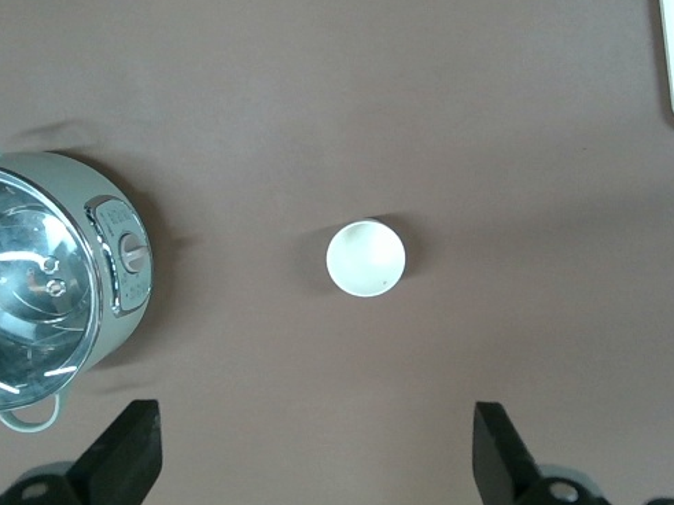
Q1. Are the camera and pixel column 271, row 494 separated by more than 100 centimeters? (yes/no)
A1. no

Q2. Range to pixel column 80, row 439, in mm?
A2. 684 millimeters

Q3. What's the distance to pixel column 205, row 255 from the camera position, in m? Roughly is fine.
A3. 0.62 meters

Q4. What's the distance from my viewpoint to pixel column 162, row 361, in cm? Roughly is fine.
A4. 65 centimeters

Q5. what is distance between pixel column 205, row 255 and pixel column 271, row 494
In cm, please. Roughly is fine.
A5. 32 centimeters

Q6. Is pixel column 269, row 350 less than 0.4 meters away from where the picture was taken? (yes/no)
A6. no

